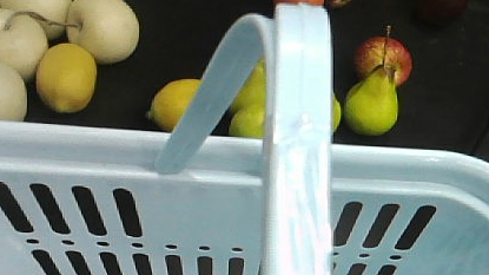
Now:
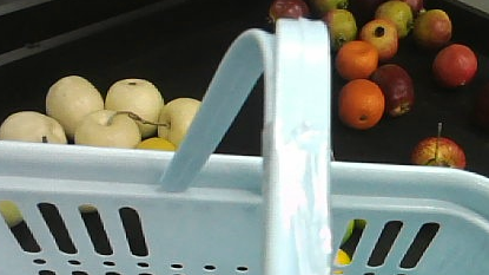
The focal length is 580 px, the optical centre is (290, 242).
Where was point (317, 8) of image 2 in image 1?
out of view
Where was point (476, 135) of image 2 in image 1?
[420, 29]
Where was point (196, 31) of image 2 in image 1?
out of view
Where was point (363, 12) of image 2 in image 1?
out of view
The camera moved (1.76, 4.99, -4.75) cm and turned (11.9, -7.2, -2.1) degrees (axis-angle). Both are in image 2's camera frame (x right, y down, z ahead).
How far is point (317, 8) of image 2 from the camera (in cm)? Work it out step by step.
In image 1: out of view, so can't triangulate
Depth ~ 116.7 cm
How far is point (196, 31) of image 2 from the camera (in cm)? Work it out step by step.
In image 1: out of view, so can't triangulate
Depth ~ 108.7 cm
